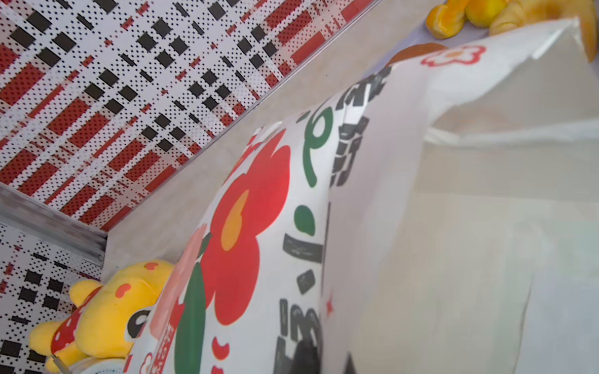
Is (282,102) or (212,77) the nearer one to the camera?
(282,102)

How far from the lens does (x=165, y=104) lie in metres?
0.59

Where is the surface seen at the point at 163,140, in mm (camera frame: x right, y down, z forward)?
(-241, -80, 627)

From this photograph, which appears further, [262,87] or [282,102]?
[262,87]

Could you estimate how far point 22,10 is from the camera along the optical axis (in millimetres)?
454

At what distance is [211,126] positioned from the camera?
641 mm

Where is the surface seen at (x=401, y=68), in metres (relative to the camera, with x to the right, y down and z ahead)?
(0.033, -0.035, 0.105)

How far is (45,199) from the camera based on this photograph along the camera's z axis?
61.6 centimetres

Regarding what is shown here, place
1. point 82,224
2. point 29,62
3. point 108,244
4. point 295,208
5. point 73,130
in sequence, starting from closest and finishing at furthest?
point 295,208 → point 29,62 → point 73,130 → point 108,244 → point 82,224

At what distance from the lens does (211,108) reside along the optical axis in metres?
0.62

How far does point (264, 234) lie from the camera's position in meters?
0.12

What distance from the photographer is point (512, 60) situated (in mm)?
83

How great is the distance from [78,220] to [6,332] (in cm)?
20.7

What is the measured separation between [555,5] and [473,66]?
0.30 meters

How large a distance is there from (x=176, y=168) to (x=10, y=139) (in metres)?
0.24

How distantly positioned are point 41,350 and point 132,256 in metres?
0.15

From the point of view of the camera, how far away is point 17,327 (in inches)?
20.10

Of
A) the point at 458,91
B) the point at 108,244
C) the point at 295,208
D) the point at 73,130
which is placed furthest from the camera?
the point at 108,244

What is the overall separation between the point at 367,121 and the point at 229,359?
0.08 meters

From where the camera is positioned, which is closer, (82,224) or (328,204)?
(328,204)

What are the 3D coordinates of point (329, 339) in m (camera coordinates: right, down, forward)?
(0.007, 0.032, 0.078)

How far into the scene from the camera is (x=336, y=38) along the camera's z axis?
55.0 cm

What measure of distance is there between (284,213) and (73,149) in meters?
0.59
